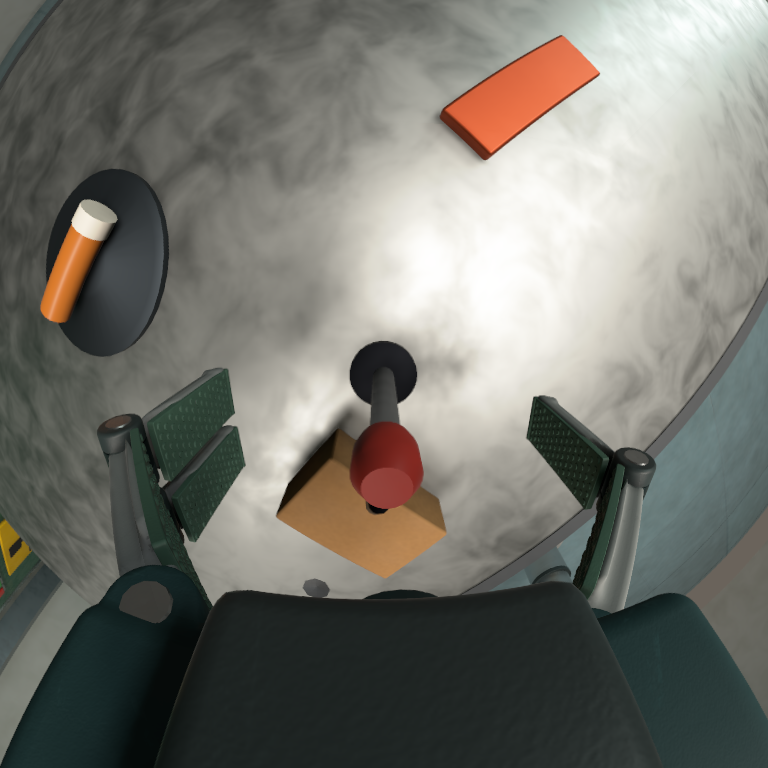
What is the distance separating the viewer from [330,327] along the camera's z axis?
0.25m

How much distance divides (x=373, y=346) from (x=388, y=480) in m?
0.14

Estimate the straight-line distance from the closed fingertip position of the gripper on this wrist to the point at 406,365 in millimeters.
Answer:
83

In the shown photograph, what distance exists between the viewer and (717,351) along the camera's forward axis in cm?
25.4

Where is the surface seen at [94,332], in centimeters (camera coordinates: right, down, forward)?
(-27.2, -4.8, 22.8)

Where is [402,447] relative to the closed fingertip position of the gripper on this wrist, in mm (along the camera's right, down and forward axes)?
(7, 5, -49)

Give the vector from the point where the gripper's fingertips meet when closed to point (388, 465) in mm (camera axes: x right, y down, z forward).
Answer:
(2, 10, -55)

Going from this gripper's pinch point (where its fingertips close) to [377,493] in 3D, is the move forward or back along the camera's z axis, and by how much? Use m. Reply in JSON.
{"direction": "back", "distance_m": 0.052}

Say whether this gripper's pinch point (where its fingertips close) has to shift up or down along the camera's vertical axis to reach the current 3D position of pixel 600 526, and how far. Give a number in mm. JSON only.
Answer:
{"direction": "down", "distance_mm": 22}

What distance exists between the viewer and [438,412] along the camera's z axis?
271mm

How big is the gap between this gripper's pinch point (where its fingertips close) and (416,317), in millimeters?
102

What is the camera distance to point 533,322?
9.70 inches

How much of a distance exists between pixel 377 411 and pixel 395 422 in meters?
0.01

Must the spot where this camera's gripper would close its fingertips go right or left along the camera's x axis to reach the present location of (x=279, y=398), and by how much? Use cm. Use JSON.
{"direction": "left", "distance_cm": 8.6}

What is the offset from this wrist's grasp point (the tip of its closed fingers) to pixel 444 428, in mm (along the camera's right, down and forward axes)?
(51, 18, 101)

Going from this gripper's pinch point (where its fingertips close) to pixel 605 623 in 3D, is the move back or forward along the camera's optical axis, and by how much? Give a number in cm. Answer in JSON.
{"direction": "back", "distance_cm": 14.2}

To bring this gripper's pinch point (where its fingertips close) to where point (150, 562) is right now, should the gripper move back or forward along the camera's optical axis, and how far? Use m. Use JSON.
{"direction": "back", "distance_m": 0.124}

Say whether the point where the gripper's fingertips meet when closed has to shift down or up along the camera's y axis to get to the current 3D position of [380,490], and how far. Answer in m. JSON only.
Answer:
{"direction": "down", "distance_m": 0.021}

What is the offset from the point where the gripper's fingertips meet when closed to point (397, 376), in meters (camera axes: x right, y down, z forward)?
(0.010, -0.025, 0.076)
